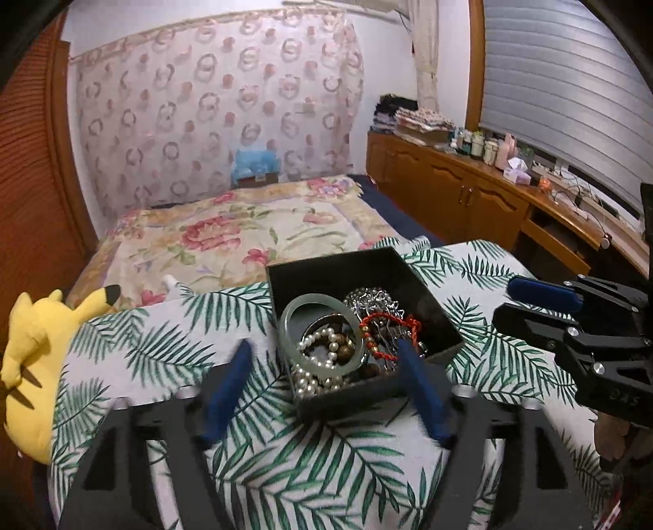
Do you have the floral cover in sight? Answer yes or no.
Yes.
Find a leaf-print cloth. Give the pixel, then the depth in cm. Don't guess: give "can't see it" if it isn't shown.
(326, 461), 15 cm
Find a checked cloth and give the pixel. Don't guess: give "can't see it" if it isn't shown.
can't see it
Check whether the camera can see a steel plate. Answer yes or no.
No.
Give me the range from the camera to the wooden cabinet @ (469, 188). No need to be exact. Don't guess: give "can't see it" if it isn't shown.
About 117 cm.
